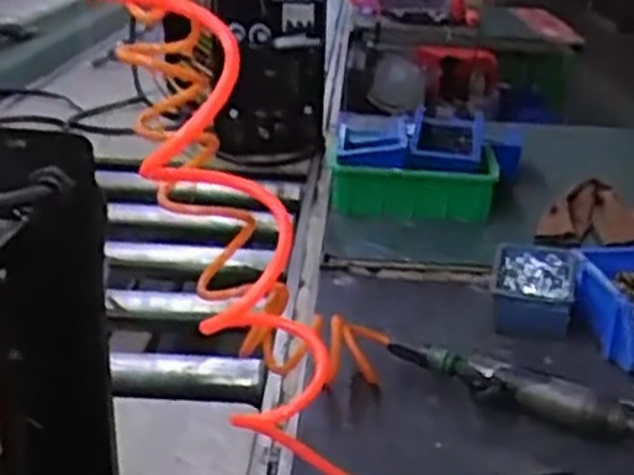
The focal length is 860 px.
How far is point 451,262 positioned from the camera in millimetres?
1103

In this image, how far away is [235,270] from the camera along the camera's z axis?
118.9cm

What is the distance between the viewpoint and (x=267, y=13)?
1.511 m

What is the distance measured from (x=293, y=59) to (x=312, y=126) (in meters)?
0.154

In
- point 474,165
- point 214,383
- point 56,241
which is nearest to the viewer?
point 56,241

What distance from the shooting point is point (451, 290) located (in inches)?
41.54

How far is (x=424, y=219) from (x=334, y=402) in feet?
1.630

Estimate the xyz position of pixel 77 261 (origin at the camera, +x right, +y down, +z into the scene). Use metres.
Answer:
(-0.166, 0.017, 0.613)

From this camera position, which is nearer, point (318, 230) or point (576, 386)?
point (576, 386)

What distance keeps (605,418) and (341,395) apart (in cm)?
25.1

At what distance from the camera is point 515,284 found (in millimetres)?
1003

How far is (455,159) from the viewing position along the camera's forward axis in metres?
1.223

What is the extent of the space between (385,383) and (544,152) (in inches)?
34.23

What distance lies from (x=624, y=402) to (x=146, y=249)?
673 mm

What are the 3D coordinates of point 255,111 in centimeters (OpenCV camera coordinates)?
(-10.5, -21.9, 152.5)

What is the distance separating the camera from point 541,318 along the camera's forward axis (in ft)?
3.051

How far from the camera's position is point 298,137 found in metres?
1.590

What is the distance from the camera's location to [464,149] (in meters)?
1.271

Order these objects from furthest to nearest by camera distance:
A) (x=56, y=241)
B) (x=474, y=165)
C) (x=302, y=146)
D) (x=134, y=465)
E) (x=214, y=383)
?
(x=302, y=146) > (x=474, y=165) > (x=214, y=383) > (x=134, y=465) > (x=56, y=241)

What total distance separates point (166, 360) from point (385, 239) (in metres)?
0.391

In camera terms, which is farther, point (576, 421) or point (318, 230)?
point (318, 230)

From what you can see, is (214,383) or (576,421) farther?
(214,383)

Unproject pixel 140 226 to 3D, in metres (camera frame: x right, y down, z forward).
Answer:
(-0.245, -0.014, 1.225)
